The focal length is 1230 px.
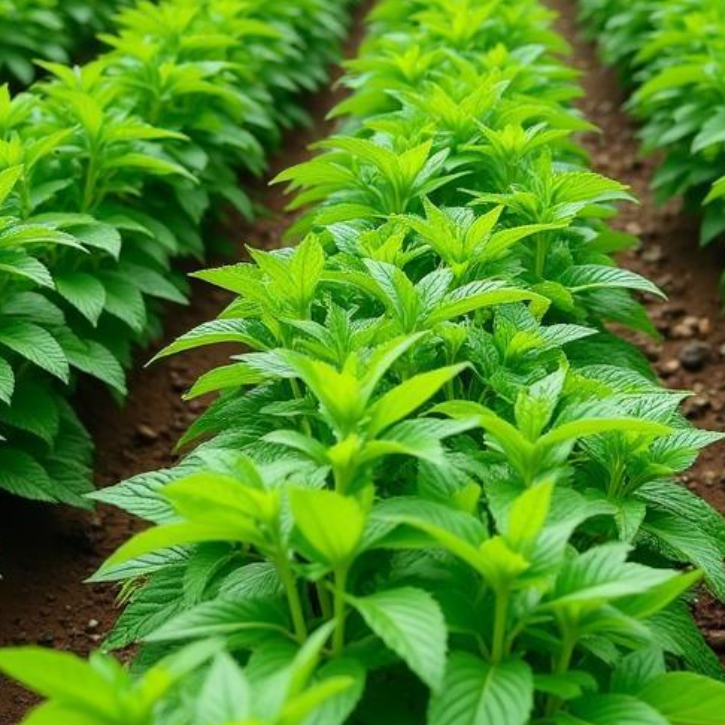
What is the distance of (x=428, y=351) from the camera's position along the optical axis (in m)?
2.89

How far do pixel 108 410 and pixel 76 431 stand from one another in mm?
668

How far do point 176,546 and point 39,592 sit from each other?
1341 millimetres

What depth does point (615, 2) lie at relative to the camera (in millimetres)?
7898

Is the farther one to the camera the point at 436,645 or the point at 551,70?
the point at 551,70

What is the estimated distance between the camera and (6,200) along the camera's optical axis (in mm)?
3921

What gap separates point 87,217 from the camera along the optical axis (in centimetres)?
387

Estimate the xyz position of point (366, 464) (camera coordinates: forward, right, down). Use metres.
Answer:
(2.40, 0.01, 0.19)

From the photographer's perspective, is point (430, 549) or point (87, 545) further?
point (87, 545)

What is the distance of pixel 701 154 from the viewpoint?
546 cm

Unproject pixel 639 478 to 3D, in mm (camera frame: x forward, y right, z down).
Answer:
(2720, 611, 252)

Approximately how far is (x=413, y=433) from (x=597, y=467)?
66 cm

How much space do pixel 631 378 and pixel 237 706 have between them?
62.5 inches

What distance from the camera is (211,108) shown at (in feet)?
18.4

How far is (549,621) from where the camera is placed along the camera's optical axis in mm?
2257

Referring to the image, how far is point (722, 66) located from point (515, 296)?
2.80 m

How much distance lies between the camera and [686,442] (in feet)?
8.92

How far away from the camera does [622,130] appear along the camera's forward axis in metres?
7.95

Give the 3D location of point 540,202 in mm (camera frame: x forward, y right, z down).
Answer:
(3558, 524, -471)

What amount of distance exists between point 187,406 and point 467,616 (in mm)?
2946

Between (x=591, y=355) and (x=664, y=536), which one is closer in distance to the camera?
(x=664, y=536)

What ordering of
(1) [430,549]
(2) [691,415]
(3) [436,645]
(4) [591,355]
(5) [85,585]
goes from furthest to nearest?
(2) [691,415], (5) [85,585], (4) [591,355], (1) [430,549], (3) [436,645]

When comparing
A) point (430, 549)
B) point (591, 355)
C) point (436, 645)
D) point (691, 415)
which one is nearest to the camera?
point (436, 645)
